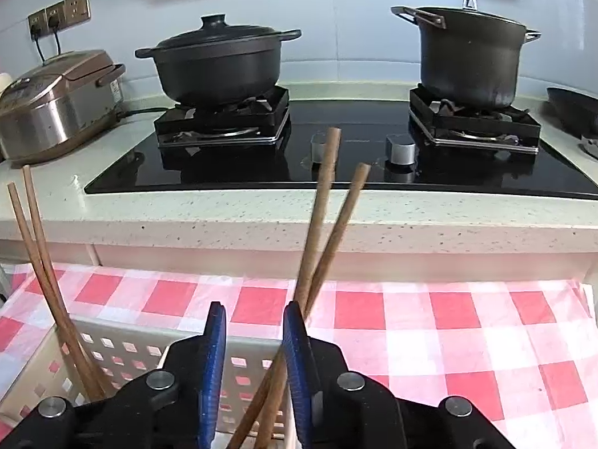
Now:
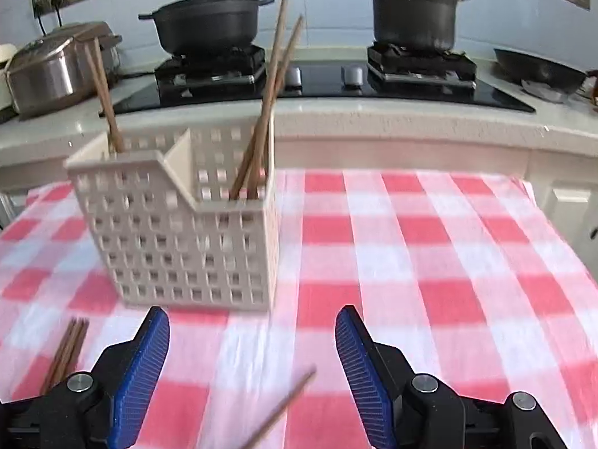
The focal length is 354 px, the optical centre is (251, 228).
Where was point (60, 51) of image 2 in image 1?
[48, 92]
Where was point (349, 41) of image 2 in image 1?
[387, 76]
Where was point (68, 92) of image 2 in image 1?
[61, 139]
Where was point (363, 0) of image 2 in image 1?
[403, 27]
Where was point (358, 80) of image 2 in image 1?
[409, 160]
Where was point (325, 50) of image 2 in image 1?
[359, 86]
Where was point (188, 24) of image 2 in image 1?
[193, 67]
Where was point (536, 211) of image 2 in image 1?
[596, 344]
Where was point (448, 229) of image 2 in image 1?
[501, 392]
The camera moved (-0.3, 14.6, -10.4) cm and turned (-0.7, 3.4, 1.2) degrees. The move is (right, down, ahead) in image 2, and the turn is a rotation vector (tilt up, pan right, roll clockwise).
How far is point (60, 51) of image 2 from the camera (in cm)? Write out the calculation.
In image 1: (48, 92)
Lens distortion: too large to triangulate
Depth ≈ 67.3 cm
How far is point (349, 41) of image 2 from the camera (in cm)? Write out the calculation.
In image 1: (387, 76)
Lens distortion: too large to triangulate
Depth ≈ 90.7 cm
